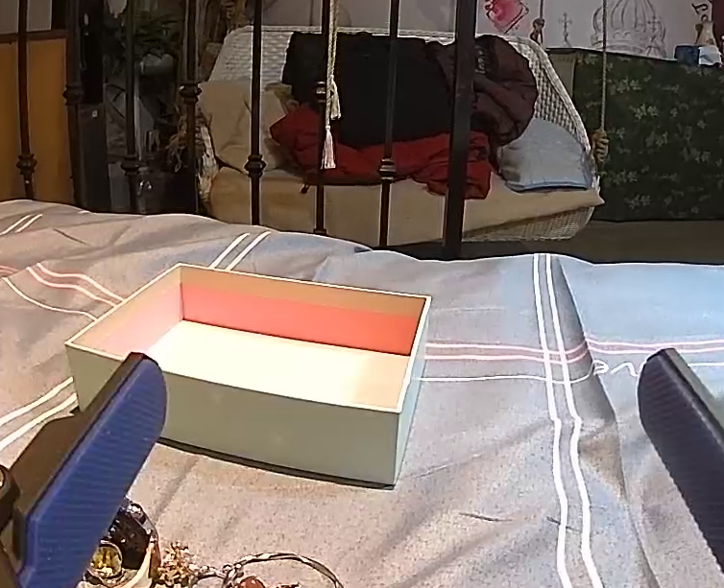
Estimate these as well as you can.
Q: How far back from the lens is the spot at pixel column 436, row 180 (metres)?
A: About 1.448 metres
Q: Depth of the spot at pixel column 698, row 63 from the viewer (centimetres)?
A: About 222.5 centimetres
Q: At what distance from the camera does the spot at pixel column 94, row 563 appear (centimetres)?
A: About 22.0 centimetres
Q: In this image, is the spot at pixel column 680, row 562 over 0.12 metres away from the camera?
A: Yes
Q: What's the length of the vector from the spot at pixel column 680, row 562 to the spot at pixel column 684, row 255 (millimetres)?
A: About 2075 millimetres
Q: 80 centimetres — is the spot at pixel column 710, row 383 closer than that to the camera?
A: Yes
